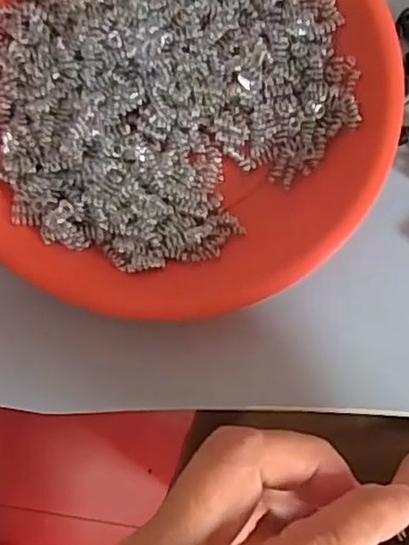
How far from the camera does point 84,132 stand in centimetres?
29.2

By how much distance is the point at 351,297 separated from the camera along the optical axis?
0.987 ft

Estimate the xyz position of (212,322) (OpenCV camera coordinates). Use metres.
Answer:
(0.004, 0.023, 0.307)

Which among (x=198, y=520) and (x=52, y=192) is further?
(x=52, y=192)

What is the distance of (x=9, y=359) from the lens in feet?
0.98

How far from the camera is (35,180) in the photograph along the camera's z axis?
11.38 inches

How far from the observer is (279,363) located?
0.30 metres

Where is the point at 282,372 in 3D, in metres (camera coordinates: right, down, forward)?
(0.036, 0.046, 0.303)

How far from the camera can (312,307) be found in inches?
11.97

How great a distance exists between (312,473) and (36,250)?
152mm

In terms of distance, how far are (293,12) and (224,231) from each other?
0.10 metres

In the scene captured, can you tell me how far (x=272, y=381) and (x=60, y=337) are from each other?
97mm

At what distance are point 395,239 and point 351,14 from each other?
10.0 centimetres

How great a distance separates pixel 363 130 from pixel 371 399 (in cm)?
11.8

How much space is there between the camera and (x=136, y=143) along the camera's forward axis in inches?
11.66

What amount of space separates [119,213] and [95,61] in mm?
66

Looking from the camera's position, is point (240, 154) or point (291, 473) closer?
point (291, 473)

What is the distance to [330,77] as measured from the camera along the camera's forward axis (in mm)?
298

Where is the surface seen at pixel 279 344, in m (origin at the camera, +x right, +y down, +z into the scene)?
(0.035, 0.033, 0.304)

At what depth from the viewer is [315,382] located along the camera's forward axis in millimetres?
301

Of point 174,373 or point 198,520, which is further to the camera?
point 174,373
